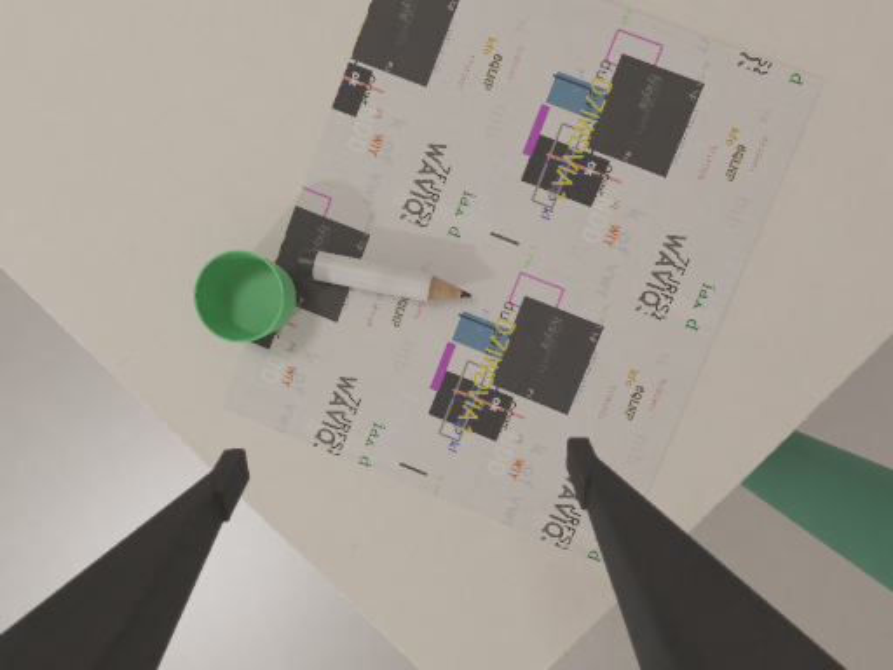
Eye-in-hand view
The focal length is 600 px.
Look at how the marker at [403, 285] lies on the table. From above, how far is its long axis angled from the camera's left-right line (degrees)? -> 11
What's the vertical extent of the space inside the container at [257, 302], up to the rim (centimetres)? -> 3
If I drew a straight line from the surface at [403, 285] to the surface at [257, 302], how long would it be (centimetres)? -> 10
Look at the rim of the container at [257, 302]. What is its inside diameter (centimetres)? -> 5
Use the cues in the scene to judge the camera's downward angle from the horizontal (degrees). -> 85
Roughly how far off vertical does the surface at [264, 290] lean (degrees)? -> 90
